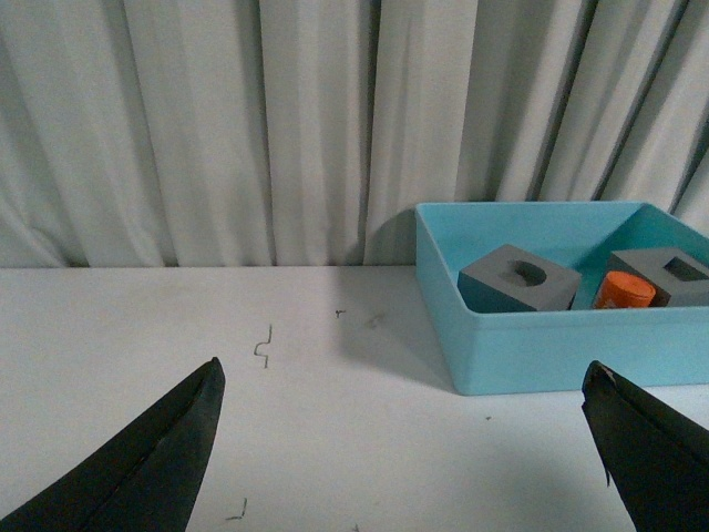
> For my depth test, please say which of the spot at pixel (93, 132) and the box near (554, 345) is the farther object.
The spot at pixel (93, 132) is further.
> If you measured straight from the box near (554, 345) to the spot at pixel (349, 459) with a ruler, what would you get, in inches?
approx 7.9 inches
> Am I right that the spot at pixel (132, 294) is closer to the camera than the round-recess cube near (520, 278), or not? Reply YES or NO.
NO
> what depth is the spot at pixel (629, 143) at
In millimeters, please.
Roughly 550 millimeters.
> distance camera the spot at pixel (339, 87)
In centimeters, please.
That's 48.1 centimeters.
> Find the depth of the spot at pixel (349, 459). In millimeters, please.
It's roughly 362 millimeters from the lens.
